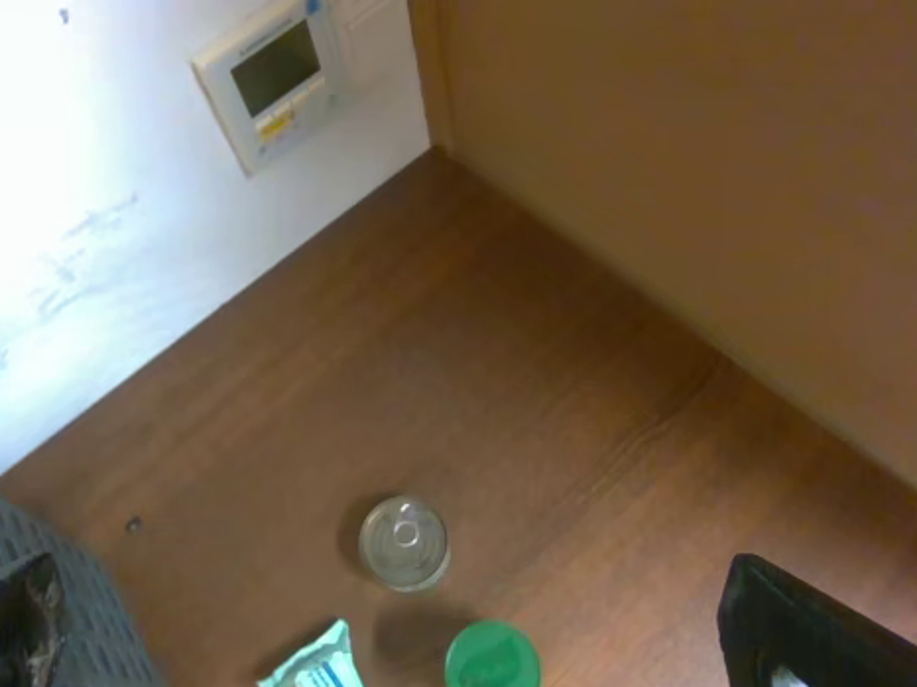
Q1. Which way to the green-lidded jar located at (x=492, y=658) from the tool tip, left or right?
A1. right

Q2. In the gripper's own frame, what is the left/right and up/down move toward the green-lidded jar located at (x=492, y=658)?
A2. right by 6.4 cm and down by 30.1 cm

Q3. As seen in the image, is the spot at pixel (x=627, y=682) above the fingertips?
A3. no

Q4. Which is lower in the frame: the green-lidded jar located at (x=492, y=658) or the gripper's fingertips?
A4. the green-lidded jar located at (x=492, y=658)

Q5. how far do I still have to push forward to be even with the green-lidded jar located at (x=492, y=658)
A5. 23.9 cm

